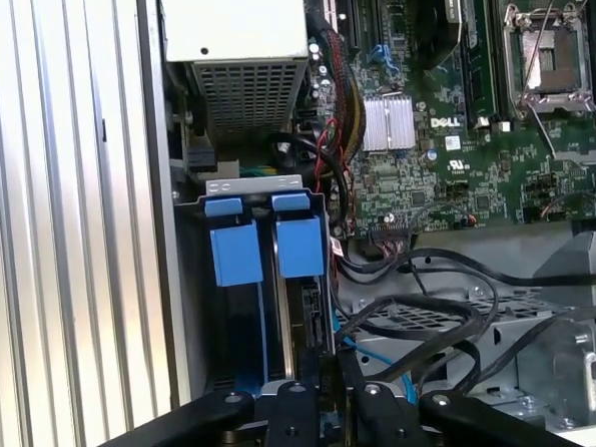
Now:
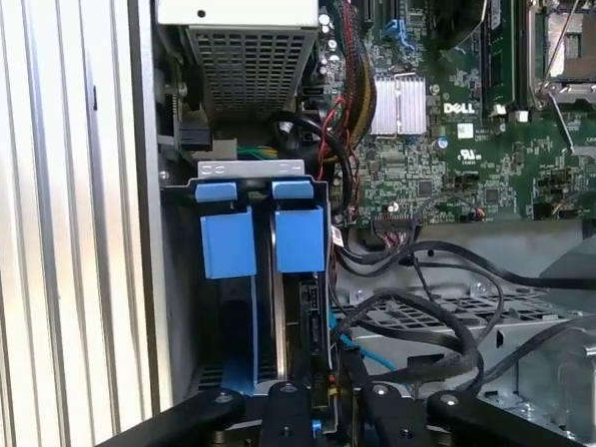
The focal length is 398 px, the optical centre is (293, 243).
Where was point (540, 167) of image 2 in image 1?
[526, 173]
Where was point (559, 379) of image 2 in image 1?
[554, 369]
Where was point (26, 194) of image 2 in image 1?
[42, 223]
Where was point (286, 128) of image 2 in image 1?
[284, 149]
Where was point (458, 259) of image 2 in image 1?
[454, 264]
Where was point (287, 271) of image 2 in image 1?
[290, 276]
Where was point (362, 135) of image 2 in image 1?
[354, 151]
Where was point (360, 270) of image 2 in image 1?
[360, 278]
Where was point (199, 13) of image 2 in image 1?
[203, 50]
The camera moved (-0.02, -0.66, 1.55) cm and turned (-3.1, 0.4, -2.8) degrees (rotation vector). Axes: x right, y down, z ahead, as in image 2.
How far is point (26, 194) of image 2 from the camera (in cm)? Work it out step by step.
Match in image 1: (42, 223)
Lens distortion: small
Without the rotation = (42, 223) rotated by (3.1, -0.4, 2.8) degrees = (39, 189)
Shift in x = 39 − 26 = 13 px
Pixels from centre = 39 − 293 = -254 px
Depth = (focal length × move right − pixels from centre × move ahead) / shift = (398 × (-0.02) − (-254) × 1.55) / 13 = (-7.96 − (-393.7)) / 13 = 385.74 / 13 = 29.7 cm
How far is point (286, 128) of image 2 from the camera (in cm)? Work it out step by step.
Match in image 1: (284, 149)
Lens distortion: small
Without the rotation = (284, 149) rotated by (3.1, -0.4, 2.8) degrees = (286, 126)
Shift in y = 126 − 128 = -2 px, too small to triangulate
Depth ≈ 26.5 cm
